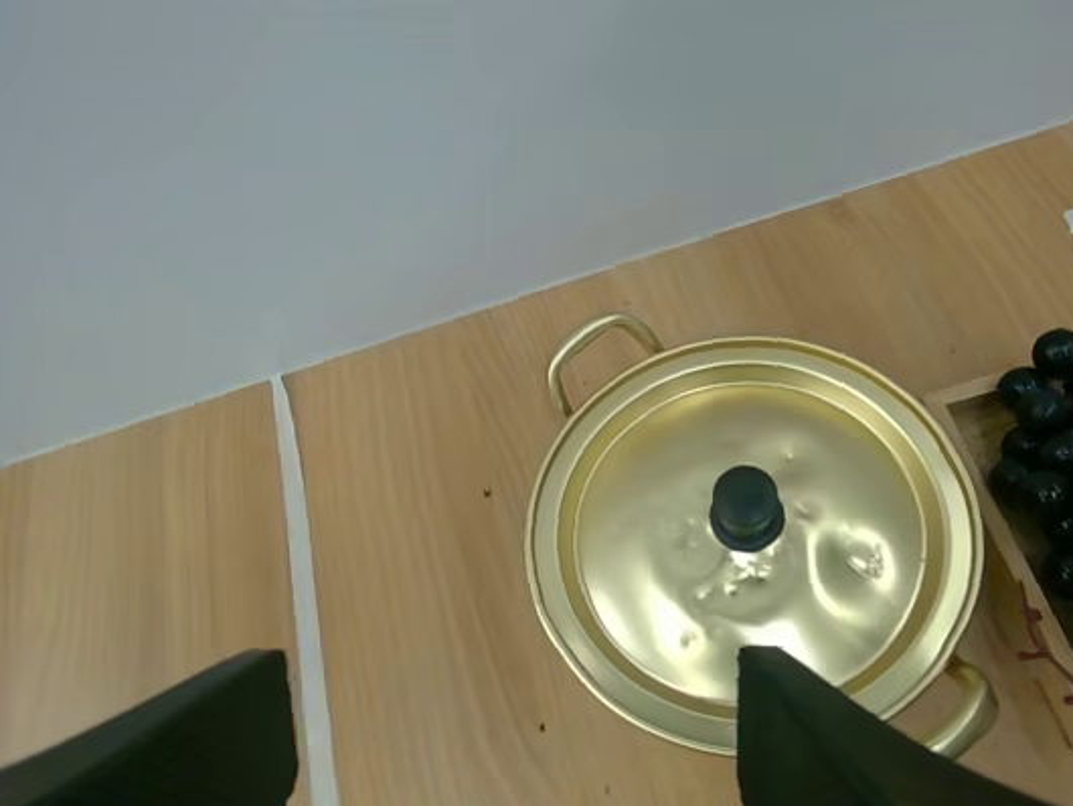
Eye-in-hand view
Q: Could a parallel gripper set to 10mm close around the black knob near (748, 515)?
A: no
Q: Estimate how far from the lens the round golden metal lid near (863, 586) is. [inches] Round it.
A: About 11in.
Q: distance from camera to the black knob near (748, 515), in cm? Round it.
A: Around 27cm.
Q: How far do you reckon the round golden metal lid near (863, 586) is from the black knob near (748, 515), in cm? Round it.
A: It's about 5cm.
